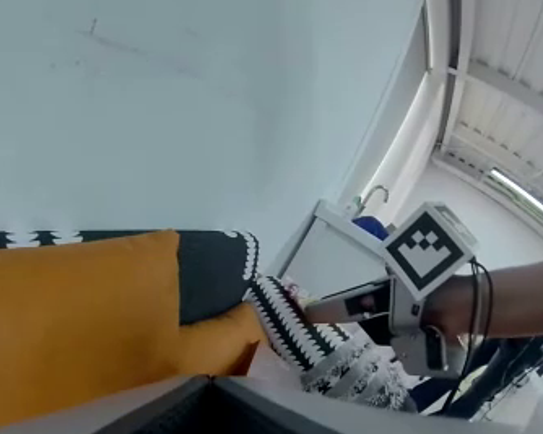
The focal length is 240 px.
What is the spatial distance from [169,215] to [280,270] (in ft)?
2.542

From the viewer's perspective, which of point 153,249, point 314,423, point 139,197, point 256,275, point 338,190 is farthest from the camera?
point 338,190

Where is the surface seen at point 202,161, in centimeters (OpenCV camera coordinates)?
(-13.4, -11.4, 48.2)

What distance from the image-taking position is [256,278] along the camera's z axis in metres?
0.715

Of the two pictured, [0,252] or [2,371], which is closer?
[2,371]

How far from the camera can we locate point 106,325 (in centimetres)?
21.3

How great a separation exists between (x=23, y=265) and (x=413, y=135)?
3.566 meters

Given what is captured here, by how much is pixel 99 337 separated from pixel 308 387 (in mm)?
533

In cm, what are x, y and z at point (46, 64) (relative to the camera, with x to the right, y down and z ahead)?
(-25.0, -20.4, 20.0)

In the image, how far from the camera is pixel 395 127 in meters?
2.468

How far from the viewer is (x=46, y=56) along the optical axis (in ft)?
0.643

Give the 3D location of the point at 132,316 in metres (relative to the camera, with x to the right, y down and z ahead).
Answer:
(-0.164, 0.119, 0.246)

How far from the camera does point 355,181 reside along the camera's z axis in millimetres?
1391

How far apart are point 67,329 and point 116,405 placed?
19.6 cm

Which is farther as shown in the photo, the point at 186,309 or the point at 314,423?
the point at 186,309

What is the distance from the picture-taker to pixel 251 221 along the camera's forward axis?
2.426 feet

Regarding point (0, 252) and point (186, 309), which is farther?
point (186, 309)

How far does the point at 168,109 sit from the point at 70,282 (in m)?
0.307

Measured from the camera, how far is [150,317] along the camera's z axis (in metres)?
0.269

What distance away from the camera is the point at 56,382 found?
0.475ft

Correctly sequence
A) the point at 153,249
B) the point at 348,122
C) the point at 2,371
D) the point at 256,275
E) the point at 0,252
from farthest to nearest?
the point at 348,122 → the point at 256,275 → the point at 153,249 → the point at 0,252 → the point at 2,371

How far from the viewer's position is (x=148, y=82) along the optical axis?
0.325 m

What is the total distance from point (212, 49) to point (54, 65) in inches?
10.07
